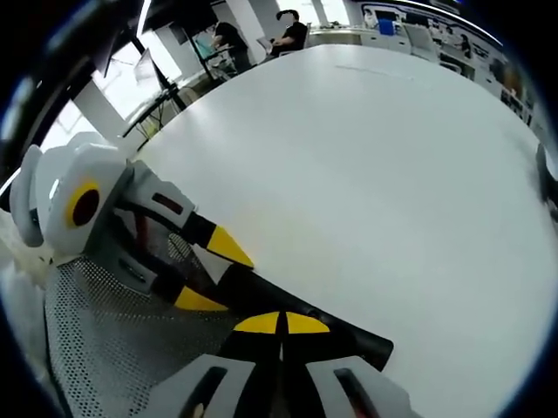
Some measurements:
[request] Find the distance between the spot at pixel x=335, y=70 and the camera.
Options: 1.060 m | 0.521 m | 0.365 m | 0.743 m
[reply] 0.365 m
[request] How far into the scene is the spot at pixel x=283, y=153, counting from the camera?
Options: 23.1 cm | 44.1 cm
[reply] 23.1 cm
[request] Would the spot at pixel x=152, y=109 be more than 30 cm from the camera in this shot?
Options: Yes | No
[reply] Yes
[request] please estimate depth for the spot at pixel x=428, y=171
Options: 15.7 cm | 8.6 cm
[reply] 15.7 cm
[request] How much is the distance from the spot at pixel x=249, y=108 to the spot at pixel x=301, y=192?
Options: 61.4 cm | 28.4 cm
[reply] 28.4 cm
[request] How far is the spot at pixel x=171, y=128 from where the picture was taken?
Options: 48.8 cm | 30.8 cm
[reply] 48.8 cm
